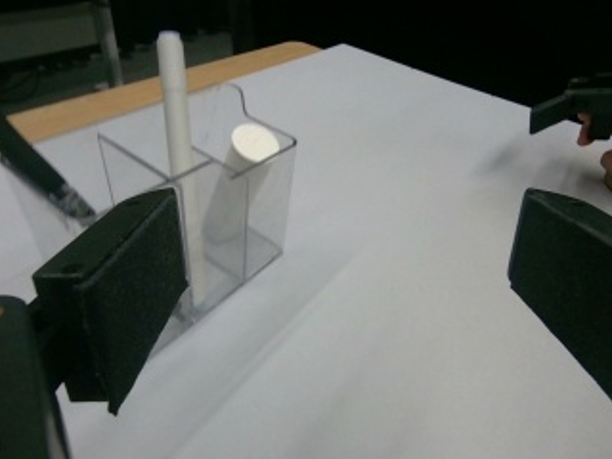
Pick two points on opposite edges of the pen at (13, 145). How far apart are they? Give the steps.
Real size ≈ 1.2 cm
Edge pixels: (1, 158), (23, 137)
Size in pixels = √((23 − 1)² + (158 − 137)²) = 30 px
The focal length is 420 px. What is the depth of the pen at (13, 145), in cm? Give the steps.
Distance from the camera = focal length × real size ÷ size in pixels = 420 × 1.2 ÷ 30 = 16.8 cm
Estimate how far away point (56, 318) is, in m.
0.067
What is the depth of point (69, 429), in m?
0.185
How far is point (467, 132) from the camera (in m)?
0.479
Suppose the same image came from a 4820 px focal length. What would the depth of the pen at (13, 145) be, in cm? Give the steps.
Distance from the camera = focal length × real size ÷ size in pixels = 4820 × 1.2 ÷ 30 = 192.8 cm
